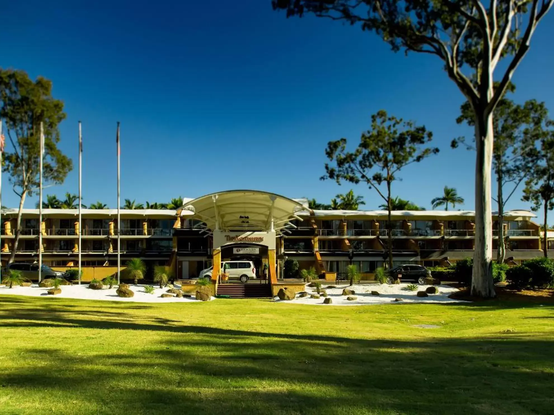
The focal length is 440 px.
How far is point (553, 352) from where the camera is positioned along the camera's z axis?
8.37 m

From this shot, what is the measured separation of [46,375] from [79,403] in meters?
1.40

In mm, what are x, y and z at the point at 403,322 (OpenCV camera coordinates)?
(4364, 3965, 15195)

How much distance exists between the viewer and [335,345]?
9.00 meters

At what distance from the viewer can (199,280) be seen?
28205 millimetres

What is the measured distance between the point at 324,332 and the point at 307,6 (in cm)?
1627

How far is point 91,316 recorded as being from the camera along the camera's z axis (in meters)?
13.6

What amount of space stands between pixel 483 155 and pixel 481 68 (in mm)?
5395

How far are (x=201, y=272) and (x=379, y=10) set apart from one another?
2048cm

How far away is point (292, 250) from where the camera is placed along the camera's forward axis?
4717cm

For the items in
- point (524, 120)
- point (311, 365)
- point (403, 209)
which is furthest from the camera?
point (403, 209)

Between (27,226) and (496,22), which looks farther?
(27,226)

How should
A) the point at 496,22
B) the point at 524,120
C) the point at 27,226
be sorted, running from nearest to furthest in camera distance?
the point at 496,22, the point at 524,120, the point at 27,226

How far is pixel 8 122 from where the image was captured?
38.1 m

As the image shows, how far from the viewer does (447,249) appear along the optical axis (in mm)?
49820

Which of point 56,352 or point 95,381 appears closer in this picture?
point 95,381

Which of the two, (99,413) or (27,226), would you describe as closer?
(99,413)

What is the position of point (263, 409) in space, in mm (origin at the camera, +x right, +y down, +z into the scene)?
(-143, 2078, 4490)

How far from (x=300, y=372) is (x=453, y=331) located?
8315mm

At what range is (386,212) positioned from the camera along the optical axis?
171ft

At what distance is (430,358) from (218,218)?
26.2m

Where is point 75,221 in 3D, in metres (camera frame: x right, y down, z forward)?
(-21.97, 1.52, 47.17)

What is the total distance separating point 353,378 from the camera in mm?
5978
